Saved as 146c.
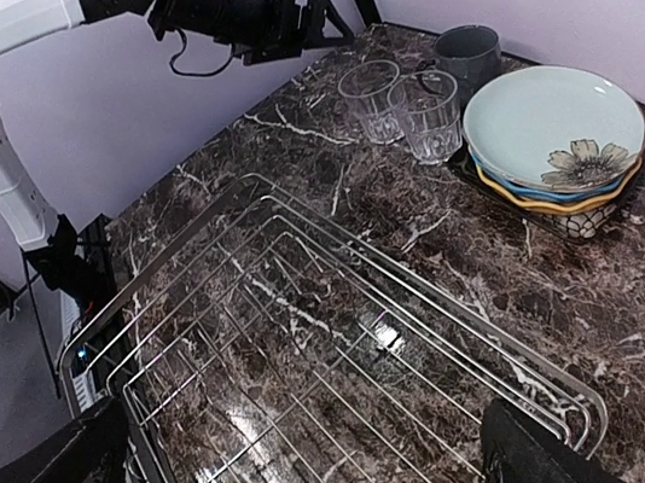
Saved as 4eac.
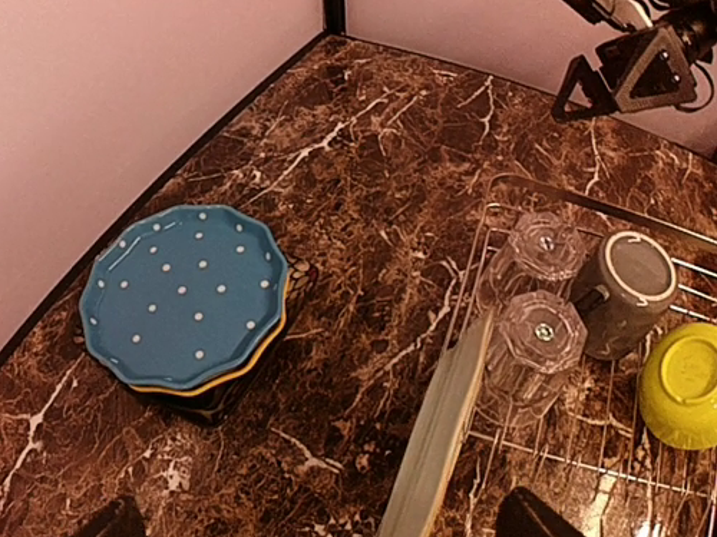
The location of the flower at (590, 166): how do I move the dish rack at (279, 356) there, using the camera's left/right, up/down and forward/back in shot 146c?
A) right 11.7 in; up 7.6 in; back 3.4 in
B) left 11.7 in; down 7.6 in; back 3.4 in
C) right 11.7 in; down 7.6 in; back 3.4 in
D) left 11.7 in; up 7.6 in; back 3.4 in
A
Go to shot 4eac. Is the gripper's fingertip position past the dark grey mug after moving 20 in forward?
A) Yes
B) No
A
